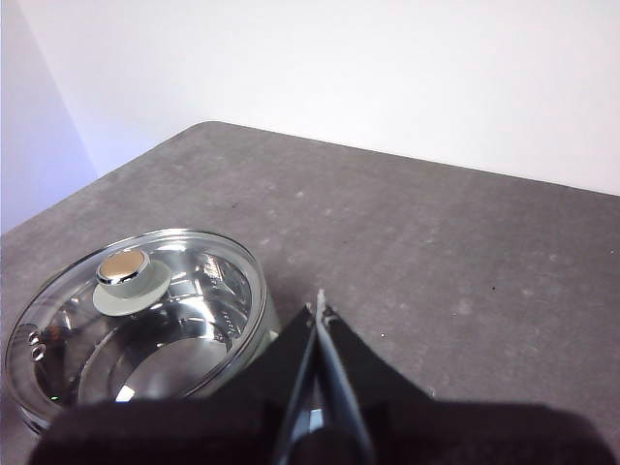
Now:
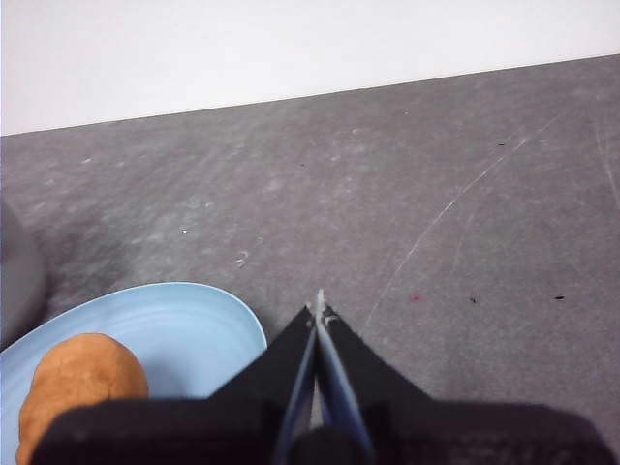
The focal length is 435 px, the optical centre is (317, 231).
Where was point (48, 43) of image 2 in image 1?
[286, 64]
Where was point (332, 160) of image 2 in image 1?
[524, 295]
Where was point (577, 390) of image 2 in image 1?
out of view
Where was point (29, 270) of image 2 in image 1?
hidden
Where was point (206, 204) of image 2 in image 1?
[401, 305]
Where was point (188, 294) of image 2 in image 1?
hidden
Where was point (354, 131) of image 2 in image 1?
[551, 257]
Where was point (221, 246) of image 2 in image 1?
[412, 369]
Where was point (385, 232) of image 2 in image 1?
hidden
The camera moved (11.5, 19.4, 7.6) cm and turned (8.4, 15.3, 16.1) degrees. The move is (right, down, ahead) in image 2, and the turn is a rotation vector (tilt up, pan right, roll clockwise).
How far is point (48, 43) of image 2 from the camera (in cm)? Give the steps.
Match in image 1: (286, 64)
Lens distortion: small
Corrected for the turn = (286, 64) rotated by (-8.4, -15.3, -16.1) degrees = (131, 156)
Parallax in y = 156 - 43 = 113 px
Pixels from centre = 156 - 231 = -75 px
Depth = (focal length * move down - pixels from centre * move ahead) / parallax = (435 * 19.4 - (-75) * 7.6) / 113 = (8439 - (-570)) / 113 = 9009 / 113 = 79.7 cm
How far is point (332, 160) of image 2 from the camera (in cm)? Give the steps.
Match in image 1: (524, 295)
Lens distortion: small
Corrected for the turn = (524, 295) rotated by (-8.4, -15.3, -16.1) degrees = (416, 312)
Parallax in y = 312 - 160 = 152 px
Pixels from centre = 312 - 231 = 81 px
Depth = (focal length * move down - pixels from centre * move ahead) / parallax = (435 * 19.4 - 81 * 7.6) / 152 = (8439 - 615.6) / 152 = 7823.4 / 152 = 51.5 cm
